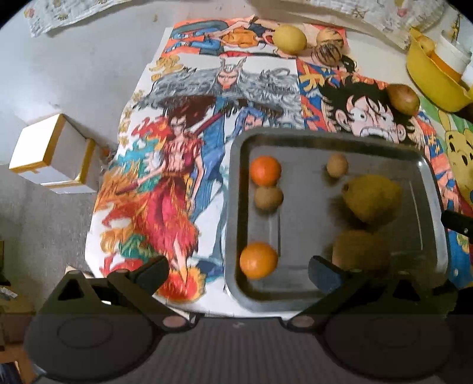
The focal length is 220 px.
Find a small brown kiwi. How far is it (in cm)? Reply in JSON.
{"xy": [268, 198], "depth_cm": 21.3}
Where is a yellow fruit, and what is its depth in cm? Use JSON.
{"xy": [373, 198], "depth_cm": 18.7}
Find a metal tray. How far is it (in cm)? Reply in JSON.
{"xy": [304, 227], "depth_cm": 22.6}
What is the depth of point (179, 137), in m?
0.256
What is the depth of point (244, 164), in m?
0.244
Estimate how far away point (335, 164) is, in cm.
22.8
